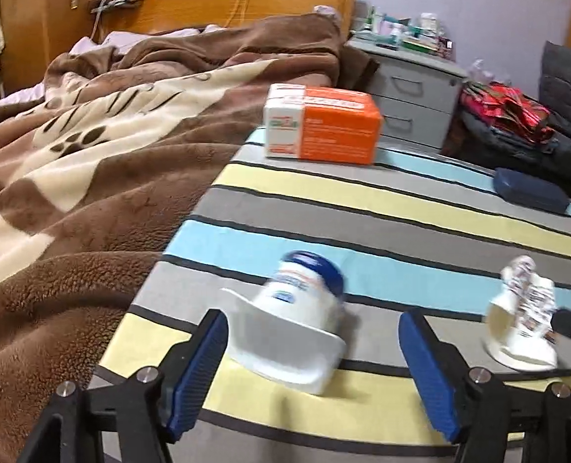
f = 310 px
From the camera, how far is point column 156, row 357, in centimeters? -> 16.1 cm.
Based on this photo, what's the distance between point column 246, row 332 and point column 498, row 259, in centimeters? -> Just about 24.2 cm.
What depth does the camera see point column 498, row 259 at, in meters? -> Its depth is about 0.239 m.
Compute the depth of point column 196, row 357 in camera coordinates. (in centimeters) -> The camera is 8.4 cm from point column 196, row 357.
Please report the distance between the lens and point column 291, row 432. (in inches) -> Close to 5.3 in.
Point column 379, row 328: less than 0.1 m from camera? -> nope
